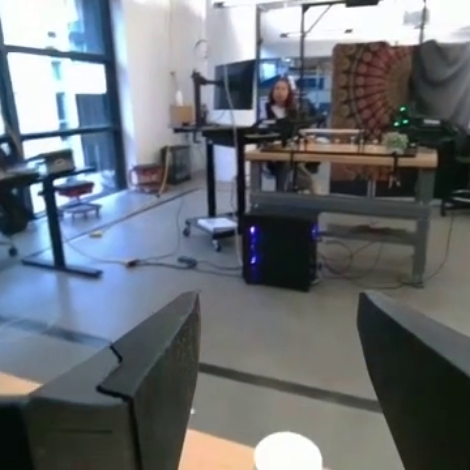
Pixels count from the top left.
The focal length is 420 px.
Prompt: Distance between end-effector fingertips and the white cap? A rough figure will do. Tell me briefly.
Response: That's about 9 centimeters.

